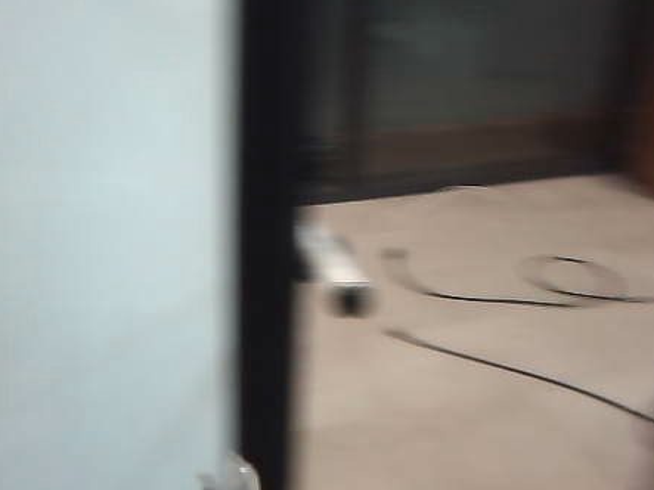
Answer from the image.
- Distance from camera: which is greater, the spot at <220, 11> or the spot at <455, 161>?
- The spot at <455, 161>.
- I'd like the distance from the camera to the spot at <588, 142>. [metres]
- Approximately 2.77 m.
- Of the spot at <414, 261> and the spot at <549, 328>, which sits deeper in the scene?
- The spot at <414, 261>.
